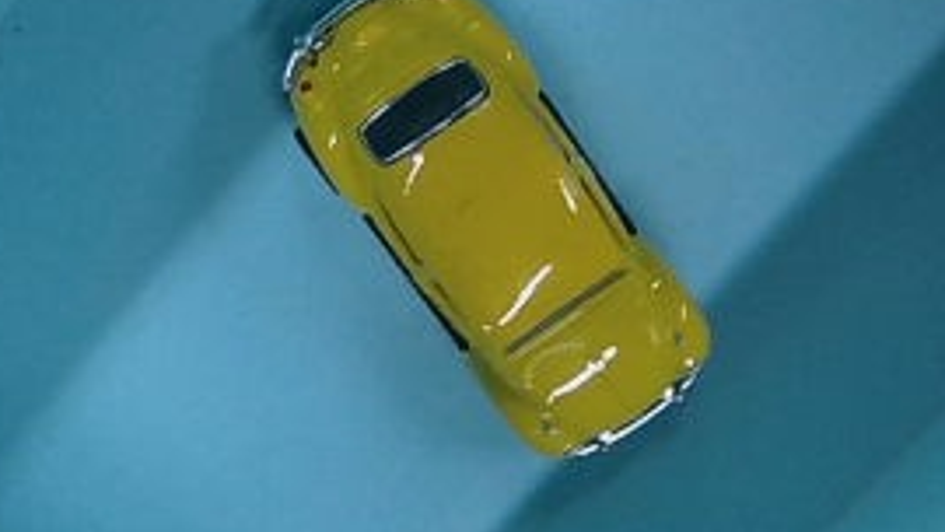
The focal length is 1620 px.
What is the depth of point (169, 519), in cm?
36.6
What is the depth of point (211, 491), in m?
0.364
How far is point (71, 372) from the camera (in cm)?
35.3
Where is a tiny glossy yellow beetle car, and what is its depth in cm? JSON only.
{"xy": [428, 124], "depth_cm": 31.1}
